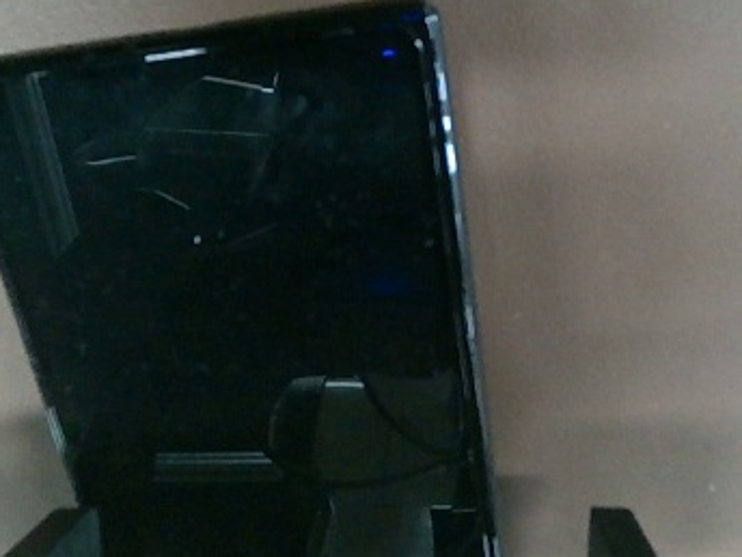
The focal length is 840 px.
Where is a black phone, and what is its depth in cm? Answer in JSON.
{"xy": [221, 206], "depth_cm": 12.3}
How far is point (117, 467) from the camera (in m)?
0.140
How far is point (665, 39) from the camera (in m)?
0.126
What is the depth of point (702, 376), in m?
0.148
